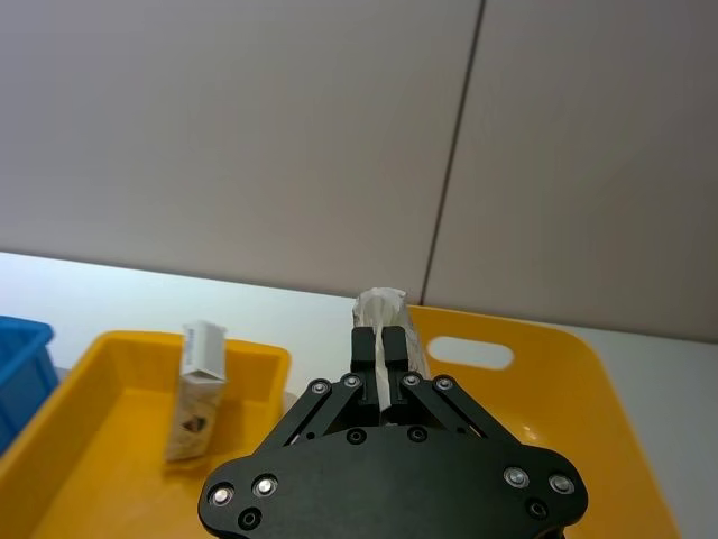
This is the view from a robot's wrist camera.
1. Checking: how far is point (x=39, y=366) from my camera right now? Round it.
16 in.
2. Checking: how far is point (x=654, y=148) from my camera right now? Round it.
17 in.
3. How much greater is the camera distance to point (x=227, y=76) than to point (x=499, y=476)? Round it.
13 in.
